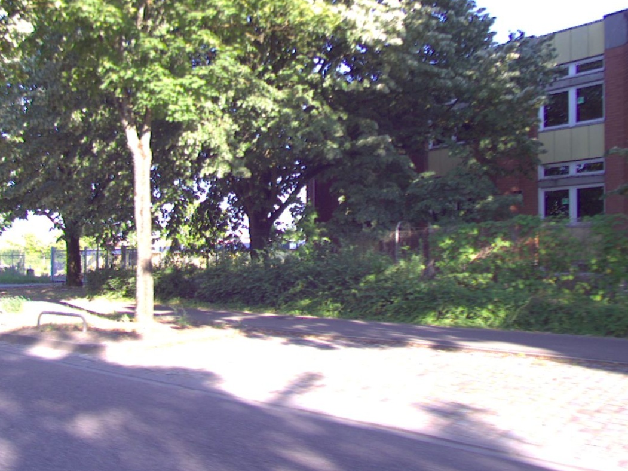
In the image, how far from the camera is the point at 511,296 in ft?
41.3

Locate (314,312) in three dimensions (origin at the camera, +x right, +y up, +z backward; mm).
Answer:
(-22, -1869, -14954)

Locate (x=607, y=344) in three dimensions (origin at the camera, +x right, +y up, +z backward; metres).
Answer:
(4.62, -1.69, -10.05)

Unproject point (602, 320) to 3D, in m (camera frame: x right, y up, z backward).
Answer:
(5.15, -1.49, -11.43)

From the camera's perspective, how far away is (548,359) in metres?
8.98

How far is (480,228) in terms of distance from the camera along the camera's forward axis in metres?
14.6

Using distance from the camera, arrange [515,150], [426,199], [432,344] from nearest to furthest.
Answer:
[432,344], [426,199], [515,150]

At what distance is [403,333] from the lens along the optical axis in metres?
11.4

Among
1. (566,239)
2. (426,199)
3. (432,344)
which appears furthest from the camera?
(426,199)

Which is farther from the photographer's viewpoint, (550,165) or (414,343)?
(550,165)

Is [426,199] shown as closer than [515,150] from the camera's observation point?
Yes

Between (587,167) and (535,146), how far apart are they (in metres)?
6.49

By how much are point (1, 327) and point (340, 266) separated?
25.2 feet

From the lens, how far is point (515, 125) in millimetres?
18593

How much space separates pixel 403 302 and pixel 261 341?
3.76m

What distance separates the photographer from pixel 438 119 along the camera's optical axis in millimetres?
23320

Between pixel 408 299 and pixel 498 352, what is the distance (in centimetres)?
425

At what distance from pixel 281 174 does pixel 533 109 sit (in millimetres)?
8376

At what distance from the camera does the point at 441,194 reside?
1738 centimetres

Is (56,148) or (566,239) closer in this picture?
(566,239)

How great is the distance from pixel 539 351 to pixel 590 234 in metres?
4.77

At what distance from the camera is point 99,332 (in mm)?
10200

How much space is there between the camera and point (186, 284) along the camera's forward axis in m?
18.2
